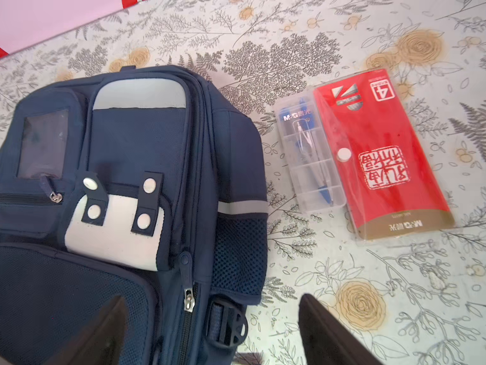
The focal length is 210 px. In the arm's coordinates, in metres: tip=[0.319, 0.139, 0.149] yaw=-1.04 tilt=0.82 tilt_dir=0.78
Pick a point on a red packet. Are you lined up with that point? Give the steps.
Red packet: pixel (396, 203)
Where the gripper would land if lowered straight down: (239, 284)
Offset right in the image ~ 0.147 m
Offset up in the image ~ 0.065 m
Image right, in the arm's axes = (cos(yaw), sin(yaw)) = (cos(-1.04), sin(-1.04)) = (0.506, -0.862)
Image up, in the arm's axes = (-sin(yaw), cos(yaw)) = (0.862, 0.506)
Move = offset right * image right + offset up * image up = 0.147 * (0.506, -0.862) + 0.065 * (0.862, 0.506) = (0.130, -0.094) m
Goal = tip + move = (0.319, 0.139) + (0.130, -0.094) = (0.449, 0.045) m
Distance to move = sqrt(0.130**2 + (-0.094)**2) = 0.160 m
Lined up (within 0.02 m)? 0.160 >= 0.02, so no
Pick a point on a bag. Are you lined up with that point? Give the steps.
Bag: pixel (121, 204)
Where the gripper would land if lowered straight down: (239, 284)
Offset right in the image ~ -0.109 m
Offset up in the image ~ 0.069 m
Image right, in the arm's axes = (cos(yaw), sin(yaw)) = (cos(-1.04), sin(-1.04)) = (0.506, -0.862)
Image up, in the arm's axes = (-sin(yaw), cos(yaw)) = (0.862, 0.506)
Move = offset right * image right + offset up * image up = -0.109 * (0.506, -0.862) + 0.069 * (0.862, 0.506) = (0.004, 0.129) m
Goal = tip + move = (0.319, 0.139) + (0.004, 0.129) = (0.323, 0.268) m
Distance to move = sqrt(0.004**2 + 0.129**2) = 0.129 m
Lined up (within 0.02 m)? 0.129 >= 0.02, so no
